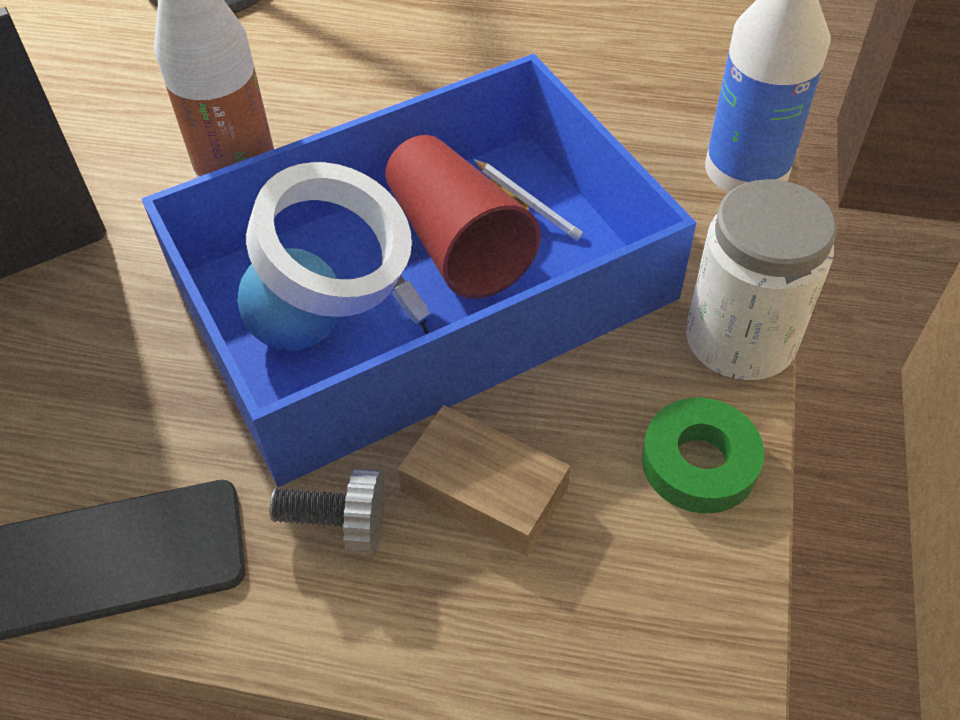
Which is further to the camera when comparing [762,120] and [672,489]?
[762,120]

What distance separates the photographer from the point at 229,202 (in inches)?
27.27

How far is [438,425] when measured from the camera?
608 millimetres

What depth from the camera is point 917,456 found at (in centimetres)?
143.2

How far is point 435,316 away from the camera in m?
0.69

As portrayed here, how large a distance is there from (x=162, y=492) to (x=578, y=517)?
25.0 centimetres

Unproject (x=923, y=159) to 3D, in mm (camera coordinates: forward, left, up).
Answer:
(1668, -734, 332)

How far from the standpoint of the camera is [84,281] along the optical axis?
0.72 meters

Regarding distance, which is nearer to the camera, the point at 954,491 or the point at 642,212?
the point at 642,212

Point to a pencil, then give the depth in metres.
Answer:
(530,200), 0.720 metres

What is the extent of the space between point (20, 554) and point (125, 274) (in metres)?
0.22

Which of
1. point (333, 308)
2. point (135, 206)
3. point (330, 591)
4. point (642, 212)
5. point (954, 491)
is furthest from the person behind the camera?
point (954, 491)

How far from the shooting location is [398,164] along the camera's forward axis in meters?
0.69

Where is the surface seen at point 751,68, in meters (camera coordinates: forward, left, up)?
(0.672, -0.181, 0.195)

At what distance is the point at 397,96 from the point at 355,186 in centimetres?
21.2

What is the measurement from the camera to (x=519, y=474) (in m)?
0.59

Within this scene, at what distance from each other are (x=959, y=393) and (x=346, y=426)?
98.3 centimetres

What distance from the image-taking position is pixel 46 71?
2.827 feet
